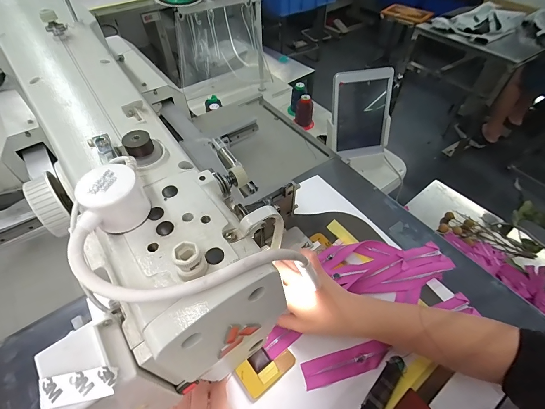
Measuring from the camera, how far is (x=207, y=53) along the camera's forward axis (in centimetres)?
91.4

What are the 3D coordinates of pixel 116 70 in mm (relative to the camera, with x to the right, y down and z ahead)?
(-209, -179, 389)

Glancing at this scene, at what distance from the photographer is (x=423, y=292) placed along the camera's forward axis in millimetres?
458

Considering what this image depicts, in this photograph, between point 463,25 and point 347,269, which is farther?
point 463,25

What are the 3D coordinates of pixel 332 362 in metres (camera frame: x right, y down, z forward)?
(0.081, 0.212, 0.388)

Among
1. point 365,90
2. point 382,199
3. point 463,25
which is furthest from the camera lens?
point 463,25

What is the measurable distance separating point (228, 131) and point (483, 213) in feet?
2.57

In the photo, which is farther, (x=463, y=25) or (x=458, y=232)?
(x=463, y=25)

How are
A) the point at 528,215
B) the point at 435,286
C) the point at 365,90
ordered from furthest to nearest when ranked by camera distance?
1. the point at 528,215
2. the point at 365,90
3. the point at 435,286

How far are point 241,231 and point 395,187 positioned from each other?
2.284 feet

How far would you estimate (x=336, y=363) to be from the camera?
1.273ft

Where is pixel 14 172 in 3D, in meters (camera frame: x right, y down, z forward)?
(-0.515, -0.065, 0.577)

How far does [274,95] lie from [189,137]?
21.72 inches

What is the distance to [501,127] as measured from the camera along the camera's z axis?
2247 mm

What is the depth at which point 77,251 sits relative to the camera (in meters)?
0.18

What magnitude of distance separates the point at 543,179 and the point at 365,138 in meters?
1.63

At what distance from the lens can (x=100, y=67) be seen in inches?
15.12

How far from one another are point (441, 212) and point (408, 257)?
0.51m

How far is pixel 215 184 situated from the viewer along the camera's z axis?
0.25 metres

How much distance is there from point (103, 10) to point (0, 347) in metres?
1.70

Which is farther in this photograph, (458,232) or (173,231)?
(458,232)

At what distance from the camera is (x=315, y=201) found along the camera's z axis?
0.61m

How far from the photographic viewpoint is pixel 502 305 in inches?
17.78
